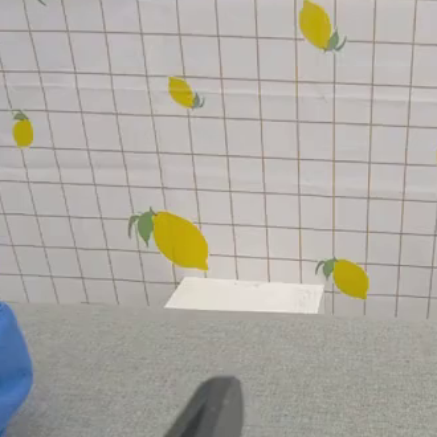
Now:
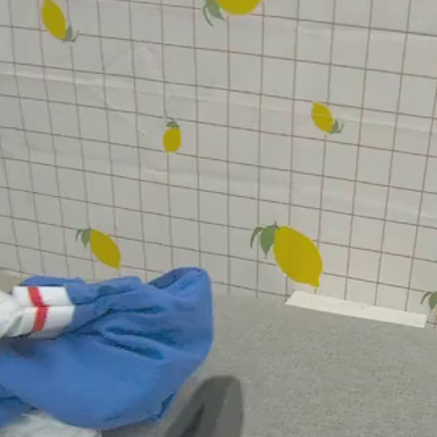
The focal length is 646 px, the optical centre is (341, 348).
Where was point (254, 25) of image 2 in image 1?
[91, 0]
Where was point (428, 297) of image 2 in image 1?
[322, 266]
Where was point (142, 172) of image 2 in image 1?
out of view
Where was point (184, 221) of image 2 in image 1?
[54, 219]
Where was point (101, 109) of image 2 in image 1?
out of view
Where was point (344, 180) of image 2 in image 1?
[216, 156]
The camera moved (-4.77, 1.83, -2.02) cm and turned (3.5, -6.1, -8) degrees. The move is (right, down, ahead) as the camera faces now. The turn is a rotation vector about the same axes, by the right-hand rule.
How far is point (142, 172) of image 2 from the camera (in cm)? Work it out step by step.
Same point in image 1: out of view, so can't triangulate
Depth ≈ 100.7 cm
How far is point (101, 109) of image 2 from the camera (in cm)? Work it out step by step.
Same point in image 1: out of view, so can't triangulate
Depth ≈ 97.1 cm
